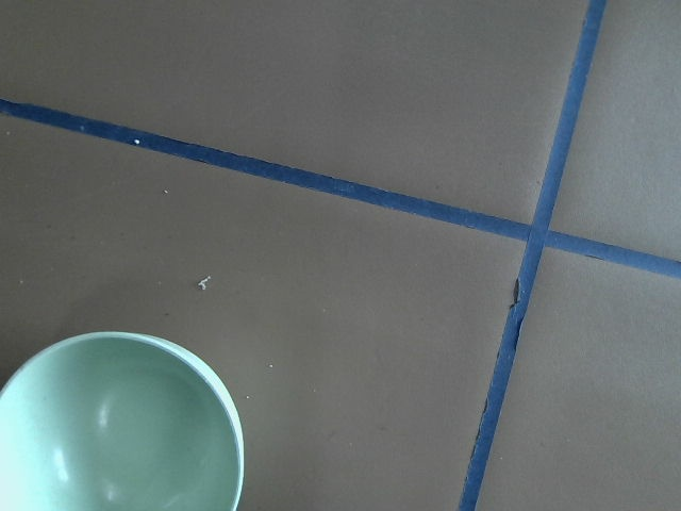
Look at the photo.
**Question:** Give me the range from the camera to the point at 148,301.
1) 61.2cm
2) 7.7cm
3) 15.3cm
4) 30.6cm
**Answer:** 4)

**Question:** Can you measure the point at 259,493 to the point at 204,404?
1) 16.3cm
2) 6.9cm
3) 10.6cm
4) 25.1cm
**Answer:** 2)

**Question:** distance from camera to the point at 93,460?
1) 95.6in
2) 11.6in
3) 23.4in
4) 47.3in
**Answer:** 2)

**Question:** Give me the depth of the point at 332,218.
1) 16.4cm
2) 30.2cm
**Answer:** 2)

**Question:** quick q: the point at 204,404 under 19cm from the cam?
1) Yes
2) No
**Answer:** 2)

